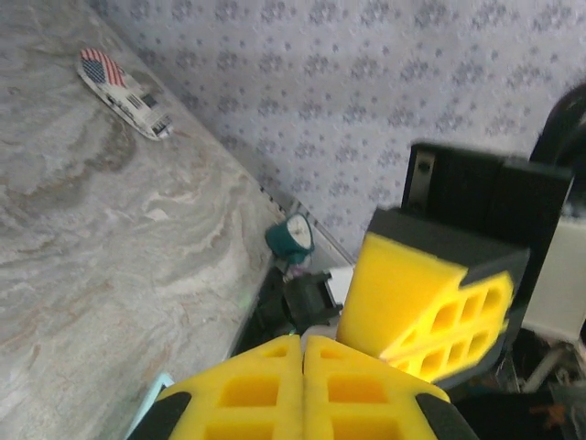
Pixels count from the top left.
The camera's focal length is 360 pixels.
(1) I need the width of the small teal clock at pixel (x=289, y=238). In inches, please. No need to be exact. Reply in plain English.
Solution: The real width of the small teal clock at pixel (x=289, y=238) is roughly 3 in.
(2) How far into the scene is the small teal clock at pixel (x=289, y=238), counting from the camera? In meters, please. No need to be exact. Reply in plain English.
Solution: The estimated depth of the small teal clock at pixel (x=289, y=238) from the camera is 0.67 m.
